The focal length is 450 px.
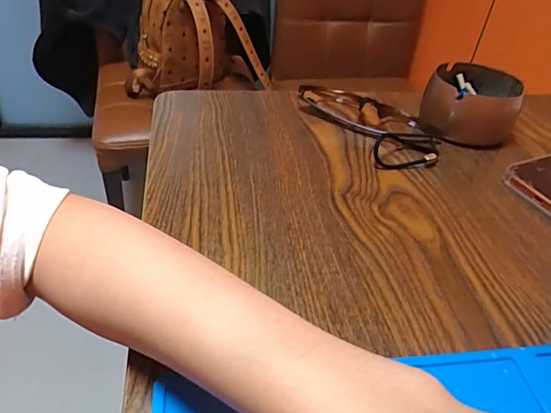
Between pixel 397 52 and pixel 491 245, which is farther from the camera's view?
pixel 397 52

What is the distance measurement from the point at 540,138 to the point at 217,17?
85.0 centimetres

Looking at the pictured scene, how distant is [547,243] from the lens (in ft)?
1.058

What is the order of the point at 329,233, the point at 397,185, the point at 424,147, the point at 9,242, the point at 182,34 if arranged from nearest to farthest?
1. the point at 9,242
2. the point at 329,233
3. the point at 397,185
4. the point at 424,147
5. the point at 182,34

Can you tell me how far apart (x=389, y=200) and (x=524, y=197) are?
11.6 centimetres

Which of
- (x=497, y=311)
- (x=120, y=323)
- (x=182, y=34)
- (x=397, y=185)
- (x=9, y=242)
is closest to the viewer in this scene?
(x=120, y=323)

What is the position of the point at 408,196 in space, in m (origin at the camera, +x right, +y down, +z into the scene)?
(0.105, -0.008, 0.352)

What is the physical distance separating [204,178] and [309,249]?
106 mm

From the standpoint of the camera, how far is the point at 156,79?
107.9 cm

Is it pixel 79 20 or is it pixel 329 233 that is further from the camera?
pixel 79 20

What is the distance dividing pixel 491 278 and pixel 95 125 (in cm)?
103.9

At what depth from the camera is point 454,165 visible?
0.392 m

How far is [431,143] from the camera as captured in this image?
0.410m

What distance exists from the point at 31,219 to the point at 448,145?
35.0 centimetres

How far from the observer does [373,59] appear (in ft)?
4.556

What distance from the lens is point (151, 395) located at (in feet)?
0.684

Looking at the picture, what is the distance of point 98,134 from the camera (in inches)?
44.12

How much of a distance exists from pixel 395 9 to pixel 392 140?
37.20 inches

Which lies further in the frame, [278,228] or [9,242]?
[278,228]

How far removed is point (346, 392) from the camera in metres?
0.133

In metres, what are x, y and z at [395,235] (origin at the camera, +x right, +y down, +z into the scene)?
(0.084, 0.021, 0.315)

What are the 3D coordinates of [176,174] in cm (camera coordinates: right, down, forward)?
(-7.8, -2.5, 35.0)

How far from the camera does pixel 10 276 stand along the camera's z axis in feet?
0.746
